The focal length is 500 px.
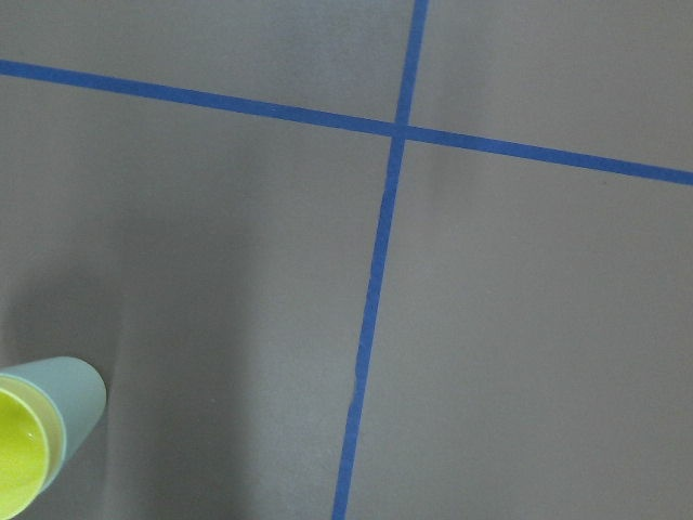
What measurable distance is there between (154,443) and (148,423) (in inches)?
0.61

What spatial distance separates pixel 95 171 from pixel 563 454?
1.322 feet

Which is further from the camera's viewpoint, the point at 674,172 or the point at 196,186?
the point at 674,172

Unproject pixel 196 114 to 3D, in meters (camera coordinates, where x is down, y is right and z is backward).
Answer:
(-0.102, -0.106, -0.353)

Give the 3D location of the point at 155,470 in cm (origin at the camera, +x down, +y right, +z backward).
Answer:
(15.4, -13.8, -36.0)

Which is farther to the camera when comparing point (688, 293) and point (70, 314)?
point (688, 293)

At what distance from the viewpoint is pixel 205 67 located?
35.3 cm

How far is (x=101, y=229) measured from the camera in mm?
352

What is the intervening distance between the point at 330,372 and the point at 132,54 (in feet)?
0.87

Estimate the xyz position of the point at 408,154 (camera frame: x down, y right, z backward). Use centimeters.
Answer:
(-7.6, 4.5, -36.5)

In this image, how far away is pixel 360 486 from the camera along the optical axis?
37.2 centimetres

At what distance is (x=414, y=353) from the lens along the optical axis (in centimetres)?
37.1

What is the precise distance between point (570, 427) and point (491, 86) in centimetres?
26.4

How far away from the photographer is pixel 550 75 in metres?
0.37

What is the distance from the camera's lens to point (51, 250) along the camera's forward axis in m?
0.35

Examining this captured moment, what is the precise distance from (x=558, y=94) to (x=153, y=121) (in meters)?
0.29

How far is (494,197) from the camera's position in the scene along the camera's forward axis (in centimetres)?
37.0

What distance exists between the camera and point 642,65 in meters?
0.37

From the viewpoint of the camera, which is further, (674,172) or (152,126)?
(674,172)

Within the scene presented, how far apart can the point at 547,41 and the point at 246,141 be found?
0.23 meters

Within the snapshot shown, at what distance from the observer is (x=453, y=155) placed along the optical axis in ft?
1.20
